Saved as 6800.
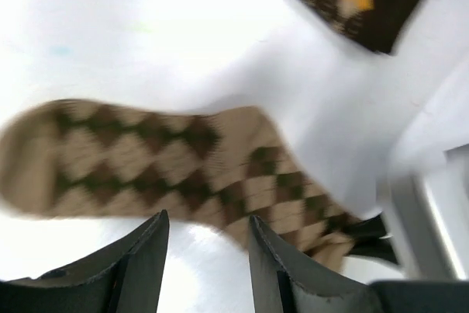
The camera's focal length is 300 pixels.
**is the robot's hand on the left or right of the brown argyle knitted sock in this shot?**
right

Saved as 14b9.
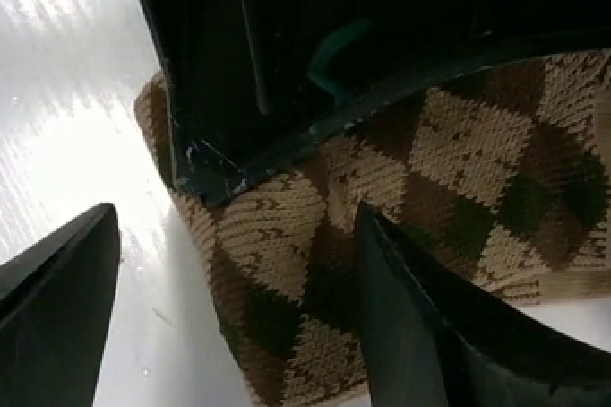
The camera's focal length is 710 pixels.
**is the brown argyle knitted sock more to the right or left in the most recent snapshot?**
right

